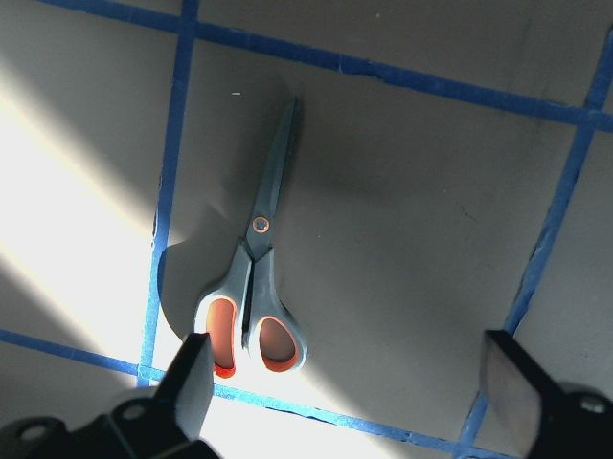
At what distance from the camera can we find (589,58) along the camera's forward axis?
247 millimetres

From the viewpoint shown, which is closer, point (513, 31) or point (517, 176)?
point (513, 31)

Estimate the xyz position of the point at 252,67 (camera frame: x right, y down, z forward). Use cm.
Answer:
(-3.6, -9.5, 26.4)

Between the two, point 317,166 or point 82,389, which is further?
point 82,389

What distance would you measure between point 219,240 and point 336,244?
0.253 feet

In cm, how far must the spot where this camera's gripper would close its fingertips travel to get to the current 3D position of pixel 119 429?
8.6

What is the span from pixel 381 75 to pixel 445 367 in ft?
0.647

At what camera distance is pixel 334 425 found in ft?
1.070

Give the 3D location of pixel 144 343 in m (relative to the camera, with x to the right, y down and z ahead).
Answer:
(-0.122, 0.083, 0.322)

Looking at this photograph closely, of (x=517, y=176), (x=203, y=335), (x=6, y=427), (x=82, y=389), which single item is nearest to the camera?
(x=6, y=427)

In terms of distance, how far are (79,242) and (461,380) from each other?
279 mm

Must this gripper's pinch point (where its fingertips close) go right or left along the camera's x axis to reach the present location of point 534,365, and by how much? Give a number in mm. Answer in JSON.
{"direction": "right", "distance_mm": 46}

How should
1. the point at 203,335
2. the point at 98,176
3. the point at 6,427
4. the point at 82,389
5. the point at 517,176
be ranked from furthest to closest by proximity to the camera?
the point at 82,389 → the point at 98,176 → the point at 517,176 → the point at 203,335 → the point at 6,427

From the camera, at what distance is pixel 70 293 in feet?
1.038

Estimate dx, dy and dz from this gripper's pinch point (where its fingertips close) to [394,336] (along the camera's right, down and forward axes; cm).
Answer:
(4.3, 3.4, 14.4)

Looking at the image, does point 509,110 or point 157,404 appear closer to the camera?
point 157,404

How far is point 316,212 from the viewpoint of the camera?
28.5 cm

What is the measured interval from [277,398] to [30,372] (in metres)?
0.190

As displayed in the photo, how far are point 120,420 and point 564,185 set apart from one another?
26.6 centimetres

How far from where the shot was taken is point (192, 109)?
27.4 cm

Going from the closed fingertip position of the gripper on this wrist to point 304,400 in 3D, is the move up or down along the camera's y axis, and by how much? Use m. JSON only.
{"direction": "down", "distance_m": 0.086}

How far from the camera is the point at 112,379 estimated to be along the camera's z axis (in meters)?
0.333

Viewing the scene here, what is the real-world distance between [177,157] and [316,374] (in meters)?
0.176

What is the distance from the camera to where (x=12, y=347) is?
1.095 feet

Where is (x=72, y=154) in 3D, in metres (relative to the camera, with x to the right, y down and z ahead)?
(-0.156, -0.048, 0.289)

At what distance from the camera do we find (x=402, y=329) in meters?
0.301

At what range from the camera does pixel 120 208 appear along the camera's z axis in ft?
0.972
